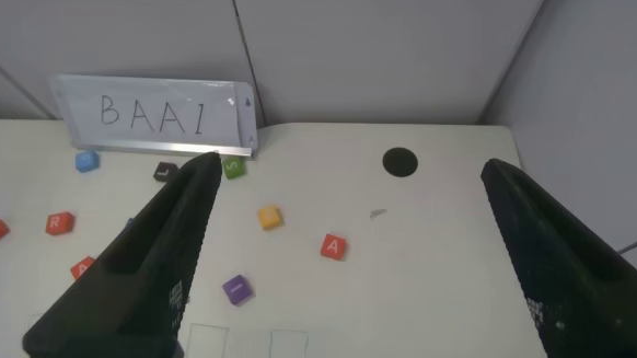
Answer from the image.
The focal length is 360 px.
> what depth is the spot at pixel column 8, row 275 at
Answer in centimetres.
53.3 cm
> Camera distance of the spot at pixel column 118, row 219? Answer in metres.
0.571 m
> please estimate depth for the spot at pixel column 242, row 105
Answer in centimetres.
56.8 cm
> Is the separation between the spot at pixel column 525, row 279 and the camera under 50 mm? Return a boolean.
false
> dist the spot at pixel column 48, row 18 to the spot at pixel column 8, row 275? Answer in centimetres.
38.1 cm
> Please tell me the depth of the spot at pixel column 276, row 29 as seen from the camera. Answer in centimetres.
50.3 cm
